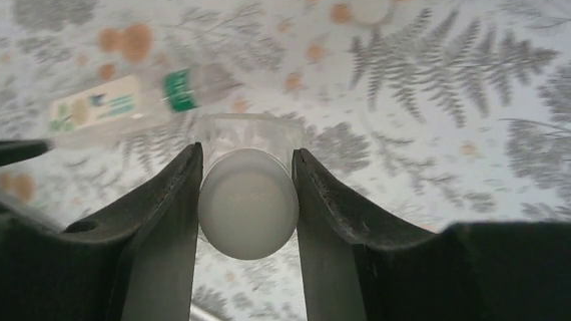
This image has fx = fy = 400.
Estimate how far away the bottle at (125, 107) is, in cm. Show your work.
True span ~ 20.5 cm
Opposite edges: (48, 133), (228, 73)
Span in the image = sqrt((228 - 48)**2 + (133 - 73)**2) = 190 px
Depth = focal length * true span / span in the image = 400 * 20.5 / 190 = 43.2 cm
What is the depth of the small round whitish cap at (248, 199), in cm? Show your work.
True span ~ 3.5 cm
Opposite edges: (248, 148), (248, 259)
Span in the image = 259 - 148 = 111 px
Depth = focal length * true span / span in the image = 400 * 3.5 / 111 = 12.6 cm
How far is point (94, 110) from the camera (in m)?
0.405
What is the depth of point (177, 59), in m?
0.439
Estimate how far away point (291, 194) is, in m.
0.127
